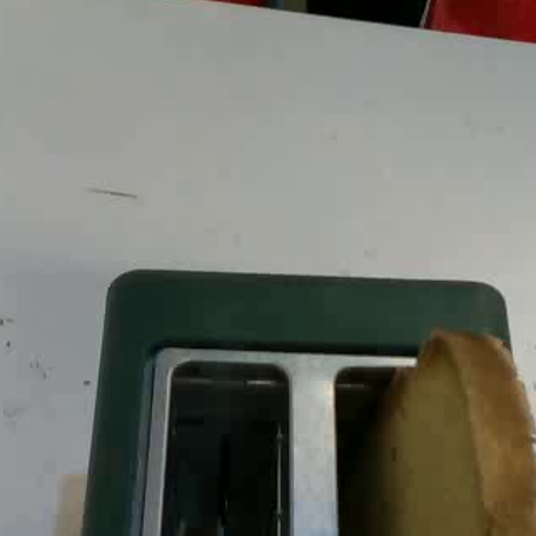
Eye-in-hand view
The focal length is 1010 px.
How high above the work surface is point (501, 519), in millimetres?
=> 212 mm
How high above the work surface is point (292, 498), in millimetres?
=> 163 mm
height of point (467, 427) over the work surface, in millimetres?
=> 208 mm
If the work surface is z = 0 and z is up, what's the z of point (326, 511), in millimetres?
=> 163 mm
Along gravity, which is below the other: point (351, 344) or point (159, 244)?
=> Point (159, 244)
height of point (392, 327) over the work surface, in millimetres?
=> 163 mm
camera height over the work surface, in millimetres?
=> 413 mm
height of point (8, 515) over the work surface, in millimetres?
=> 0 mm
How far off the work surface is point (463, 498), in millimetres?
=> 201 mm
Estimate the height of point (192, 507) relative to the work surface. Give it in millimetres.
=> 72 mm
